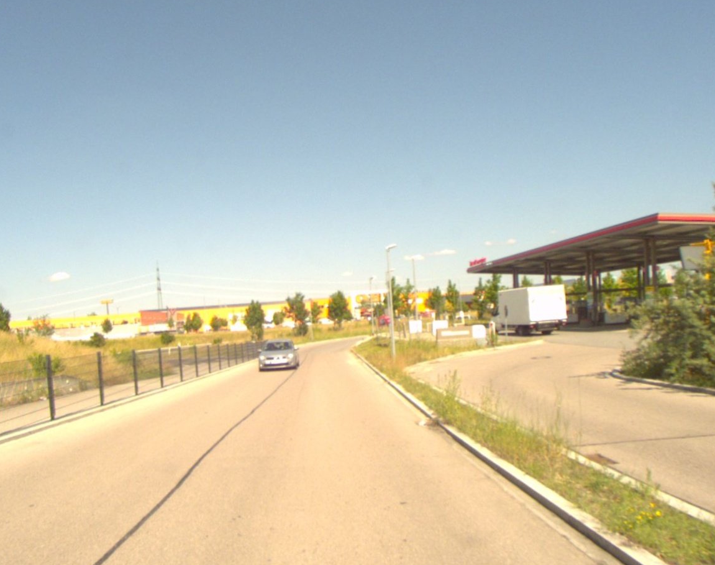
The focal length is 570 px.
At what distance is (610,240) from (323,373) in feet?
90.1

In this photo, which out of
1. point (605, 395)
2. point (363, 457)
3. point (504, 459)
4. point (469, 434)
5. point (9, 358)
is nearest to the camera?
point (504, 459)

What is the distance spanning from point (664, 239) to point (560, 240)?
6.39m

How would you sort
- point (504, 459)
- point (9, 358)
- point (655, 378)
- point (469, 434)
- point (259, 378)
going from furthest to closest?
point (9, 358), point (259, 378), point (655, 378), point (469, 434), point (504, 459)

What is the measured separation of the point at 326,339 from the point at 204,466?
186 feet

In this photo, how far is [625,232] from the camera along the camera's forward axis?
125ft

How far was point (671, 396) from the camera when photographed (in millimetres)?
11527

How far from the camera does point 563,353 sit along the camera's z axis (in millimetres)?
24645

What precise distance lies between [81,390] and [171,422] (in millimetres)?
12817

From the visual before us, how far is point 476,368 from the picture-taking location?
69.1ft

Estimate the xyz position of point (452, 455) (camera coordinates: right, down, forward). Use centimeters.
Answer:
(124, 236, 773)

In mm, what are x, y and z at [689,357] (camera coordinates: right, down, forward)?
(6565, 1579, 12456)

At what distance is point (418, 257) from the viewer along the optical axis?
3355cm

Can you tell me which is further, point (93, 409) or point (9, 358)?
point (9, 358)

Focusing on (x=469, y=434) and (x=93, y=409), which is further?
(x=93, y=409)

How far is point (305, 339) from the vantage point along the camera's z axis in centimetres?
6366

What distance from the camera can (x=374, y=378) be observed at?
1985 cm

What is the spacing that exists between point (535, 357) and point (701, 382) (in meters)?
12.0

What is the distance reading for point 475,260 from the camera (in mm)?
61775

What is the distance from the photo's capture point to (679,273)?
13.6 metres

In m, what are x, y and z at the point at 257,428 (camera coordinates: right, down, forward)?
(-1.89, 2.69, 10.05)

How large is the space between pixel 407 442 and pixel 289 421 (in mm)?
2982

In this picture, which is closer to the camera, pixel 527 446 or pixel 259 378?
pixel 527 446
